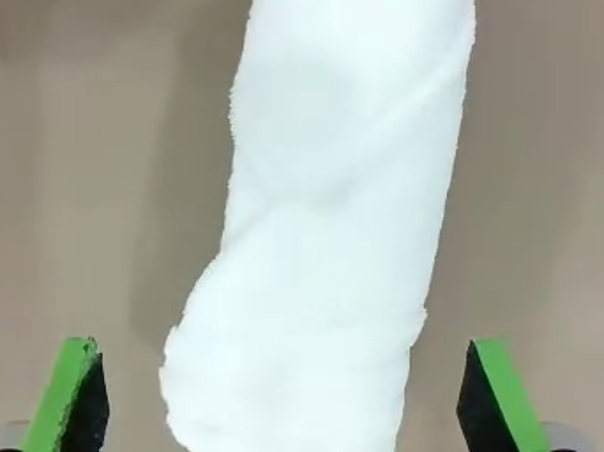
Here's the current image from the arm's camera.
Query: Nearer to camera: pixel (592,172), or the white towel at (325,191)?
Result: the white towel at (325,191)
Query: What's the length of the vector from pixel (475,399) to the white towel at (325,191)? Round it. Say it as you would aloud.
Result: nine centimetres
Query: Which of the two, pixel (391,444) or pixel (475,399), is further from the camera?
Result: pixel (391,444)
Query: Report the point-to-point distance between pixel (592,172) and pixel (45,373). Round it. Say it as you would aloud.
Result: twenty-eight centimetres
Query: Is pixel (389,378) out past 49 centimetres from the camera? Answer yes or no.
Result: no
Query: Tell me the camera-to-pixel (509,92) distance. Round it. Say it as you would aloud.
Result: twenty-five centimetres
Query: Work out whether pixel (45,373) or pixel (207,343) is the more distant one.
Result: pixel (45,373)
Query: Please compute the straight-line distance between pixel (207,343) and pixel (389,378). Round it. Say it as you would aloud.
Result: seven centimetres
